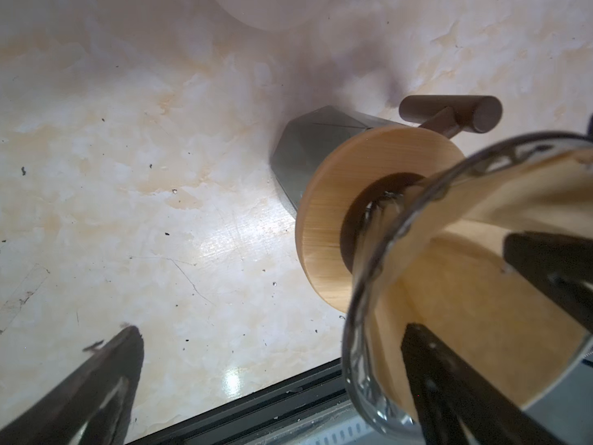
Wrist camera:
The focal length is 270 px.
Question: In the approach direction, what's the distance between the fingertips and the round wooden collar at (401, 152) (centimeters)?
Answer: 6.2

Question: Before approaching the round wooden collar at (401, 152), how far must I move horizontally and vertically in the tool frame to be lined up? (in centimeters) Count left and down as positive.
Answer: -6.4, -4.4

